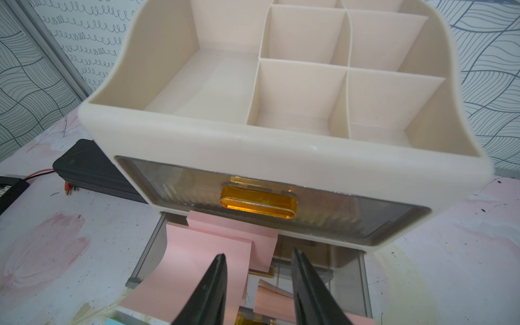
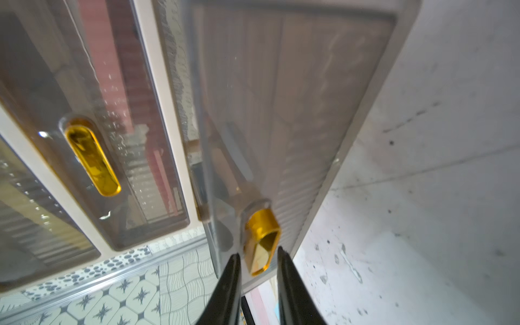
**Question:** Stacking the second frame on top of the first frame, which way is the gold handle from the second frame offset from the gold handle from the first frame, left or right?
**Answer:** left

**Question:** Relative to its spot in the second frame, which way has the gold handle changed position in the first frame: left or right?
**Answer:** right

